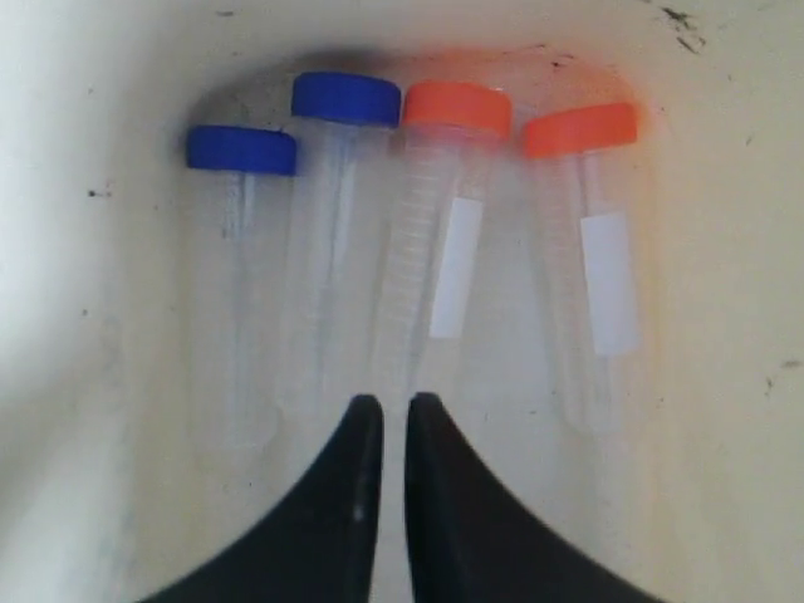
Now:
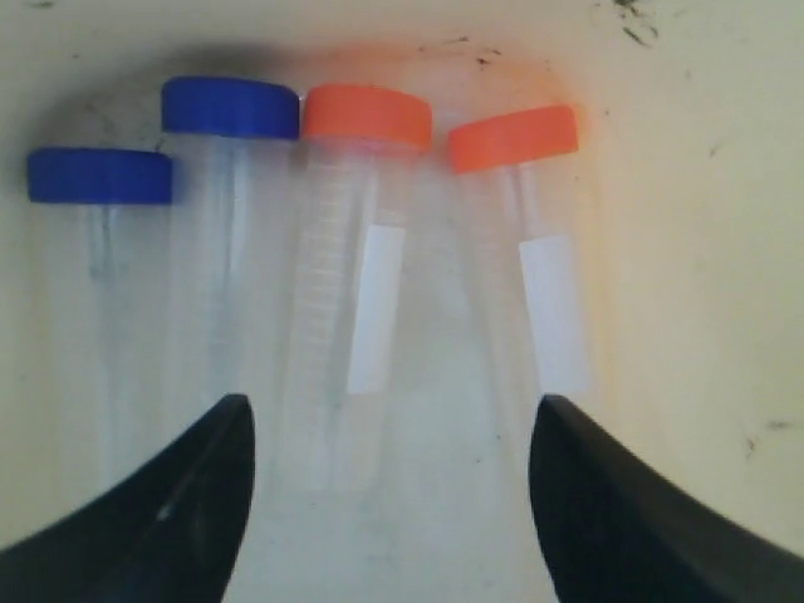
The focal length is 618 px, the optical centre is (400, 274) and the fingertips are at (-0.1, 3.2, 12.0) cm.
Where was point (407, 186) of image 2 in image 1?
[487, 167]
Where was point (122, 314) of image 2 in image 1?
[249, 266]
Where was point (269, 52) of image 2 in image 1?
[377, 53]
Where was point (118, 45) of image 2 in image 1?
[264, 45]
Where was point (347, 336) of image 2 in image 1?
[430, 289]
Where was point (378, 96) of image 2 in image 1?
[467, 91]
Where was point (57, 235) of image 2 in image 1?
[202, 197]
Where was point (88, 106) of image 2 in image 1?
[232, 94]
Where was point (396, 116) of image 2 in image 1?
[482, 107]
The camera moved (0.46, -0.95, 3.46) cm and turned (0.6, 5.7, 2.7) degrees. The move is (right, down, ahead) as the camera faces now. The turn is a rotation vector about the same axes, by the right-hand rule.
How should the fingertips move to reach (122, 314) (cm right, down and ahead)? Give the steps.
Match in image 1: (249, 266)
Lens distortion: small
Without the rotation = (249, 266) rotated by (-0.6, -5.7, -2.7) degrees = (182, 281)
Shift in x = 182 - 122 = 60 px
Pixels from centre = 182 - 400 = -218 px
Depth = (focal length · move right - pixels from centre · move ahead) / shift = (618 · 0.46 - (-218) · 3.46) / 60 = (284.28 - (-754.28)) / 60 = 1038.56 / 60 = 17.3 cm
Right of the camera = (x - centre x) · depth / focal length = (122 - 400) · 17.3 / 618 = -7.8 cm
Down from the camera = (y - centre y) · depth / focal length = (314 - 274) · 17.3 / 618 = 1.1 cm
Offset = (right, down, depth) - fingertips = (-7.8, 1.1, 17.3) - (-0.1, 3.2, 12.0) = (-7.7, -2.1, 5.3) cm
Would the fingertips close on that exact spot? no
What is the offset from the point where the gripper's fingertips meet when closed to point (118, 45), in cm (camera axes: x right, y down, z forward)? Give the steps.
Match in image 1: (264, 45)
Lens distortion: small
Without the rotation = (264, 45) rotated by (-0.6, -5.7, -2.7) degrees = (188, 54)
Shift in x = 188 - 118 = 70 px
Pixels from centre = 188 - 400 = -212 px
Depth = (focal length · move right - pixels from centre · move ahead) / shift = (618 · 0.46 - (-212) · 3.46) / 70 = (284.28 - (-733.52)) / 70 = 1017.8 / 70 = 14.5 cm
Right of the camera = (x - centre x) · depth / focal length = (118 - 400) · 14.5 / 618 = -6.6 cm
Down from the camera = (y - centre y) · depth / focal length = (45 - 274) · 14.5 / 618 = -5.4 cm
Offset = (right, down, depth) - fingertips = (-6.6, -5.4, 14.5) - (-0.1, 3.2, 12.0) = (-6.5, -8.6, 2.5) cm
Would the fingertips close on that exact spot? no
